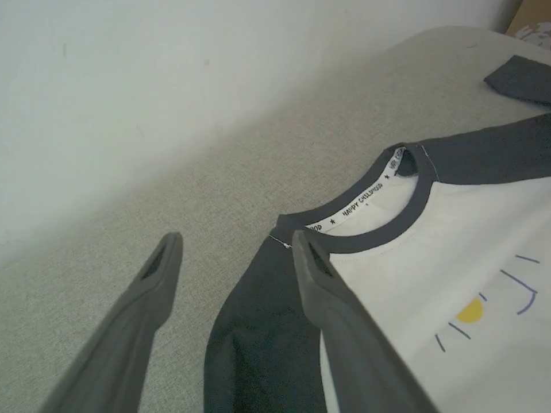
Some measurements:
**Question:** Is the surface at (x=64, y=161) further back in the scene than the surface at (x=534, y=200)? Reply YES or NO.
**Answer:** YES

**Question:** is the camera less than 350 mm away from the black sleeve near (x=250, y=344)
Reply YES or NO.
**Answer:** YES

